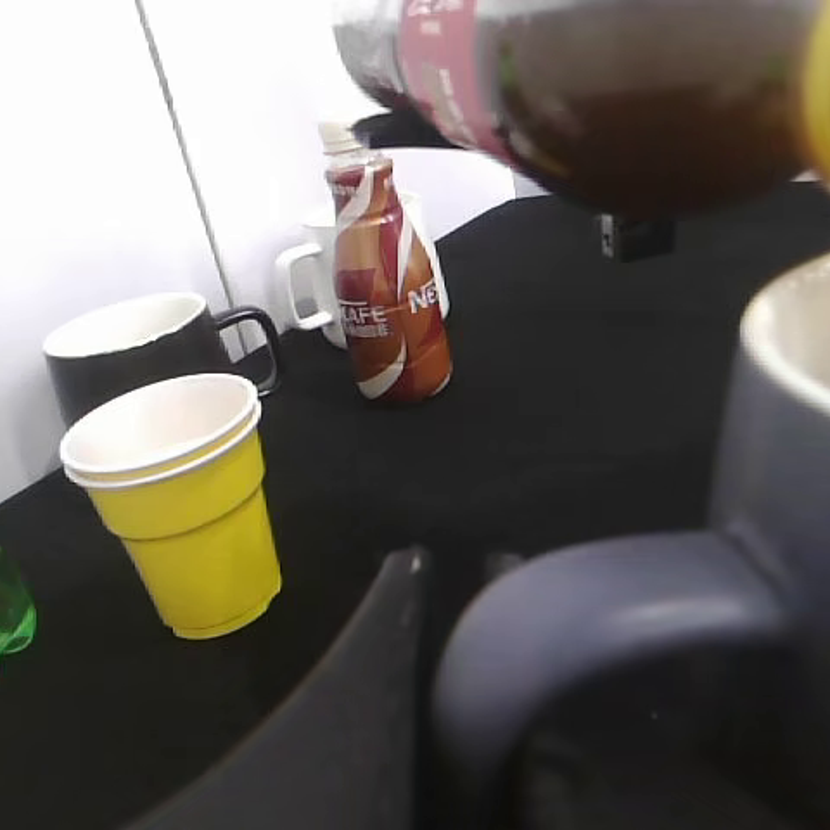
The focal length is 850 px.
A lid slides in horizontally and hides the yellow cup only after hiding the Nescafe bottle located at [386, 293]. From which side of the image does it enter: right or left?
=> right
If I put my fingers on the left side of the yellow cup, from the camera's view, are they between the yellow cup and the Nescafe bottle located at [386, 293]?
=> no
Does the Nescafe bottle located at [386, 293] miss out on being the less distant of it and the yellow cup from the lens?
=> yes
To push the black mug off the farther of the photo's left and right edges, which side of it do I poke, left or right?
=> left
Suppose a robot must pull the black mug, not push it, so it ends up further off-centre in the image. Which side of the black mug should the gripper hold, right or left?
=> left
